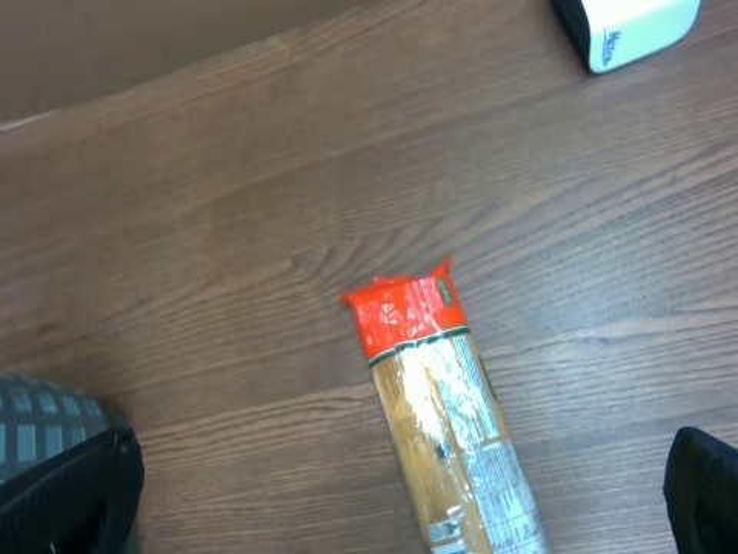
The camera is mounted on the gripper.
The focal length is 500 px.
Say the depth of the spot at pixel 560,176. [centimeters] -> 40.8 cm
Depth order question: does the spot at pixel 60,234 come after the spot at pixel 172,490 going away from the camera? Yes or no? -> yes
Would you say the spot at pixel 25,491 sits under 20 cm away from the camera? Yes or no? -> yes
Work out how far the spot at pixel 521,325 is from the camera's viewpoint. [centimeters] -> 38.4 cm
Roughly how far is the spot at pixel 71,248 from the spot at pixel 25,491 in the actual scene (centimeters)? -> 53.3 cm
What's the z-distance of the spot at pixel 71,248 from the camera (centimeters)? -> 53.4 cm
Find the distance between the spot at pixel 203,417 and the camera. [centimeters] -> 43.8 cm
If you stretched a string from the spot at pixel 521,325 straight to the spot at pixel 203,417, how long would it be (centimeters)? -> 28.0 cm
